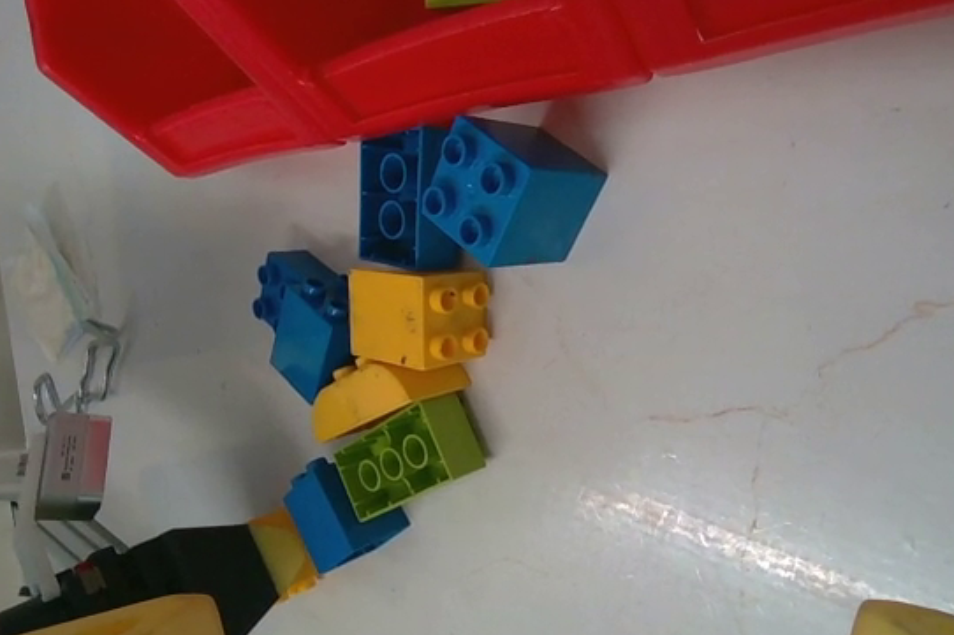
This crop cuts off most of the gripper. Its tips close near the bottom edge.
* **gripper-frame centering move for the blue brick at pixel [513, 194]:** left: 0.6 centimetres / up: 3.4 centimetres
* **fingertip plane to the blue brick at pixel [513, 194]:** 12.3 centimetres
